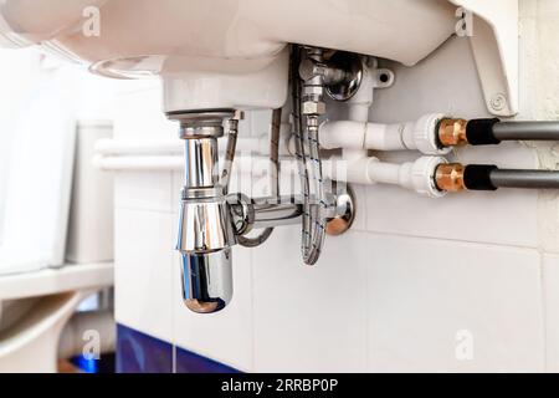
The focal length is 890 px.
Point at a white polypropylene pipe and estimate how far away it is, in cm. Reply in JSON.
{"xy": [175, 147], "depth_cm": 122.9}
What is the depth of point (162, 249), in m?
1.367
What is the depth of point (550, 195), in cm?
87.6
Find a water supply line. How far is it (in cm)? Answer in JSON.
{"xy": [272, 179], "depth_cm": 105.1}
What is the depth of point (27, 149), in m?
1.738
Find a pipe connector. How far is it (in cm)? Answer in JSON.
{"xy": [422, 175], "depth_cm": 90.0}
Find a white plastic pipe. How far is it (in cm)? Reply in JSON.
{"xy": [331, 168], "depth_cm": 99.4}
